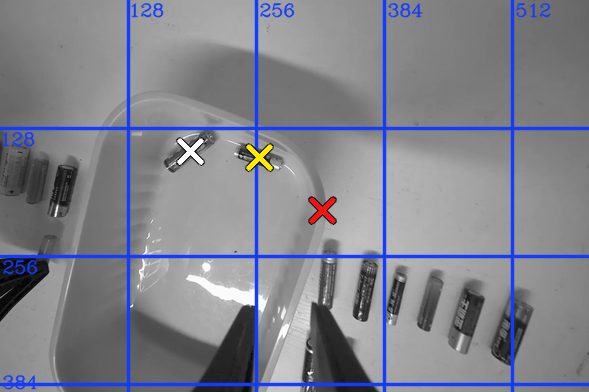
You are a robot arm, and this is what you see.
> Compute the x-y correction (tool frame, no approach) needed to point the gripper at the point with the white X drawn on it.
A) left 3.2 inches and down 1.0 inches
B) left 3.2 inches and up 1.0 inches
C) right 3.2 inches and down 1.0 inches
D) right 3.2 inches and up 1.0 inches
B
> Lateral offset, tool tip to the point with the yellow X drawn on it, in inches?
left 0.8 inches
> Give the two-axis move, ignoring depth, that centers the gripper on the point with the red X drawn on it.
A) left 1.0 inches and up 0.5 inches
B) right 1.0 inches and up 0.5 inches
B
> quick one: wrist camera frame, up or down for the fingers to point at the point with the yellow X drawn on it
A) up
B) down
A
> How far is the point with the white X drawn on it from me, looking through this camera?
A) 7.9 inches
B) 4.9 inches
A
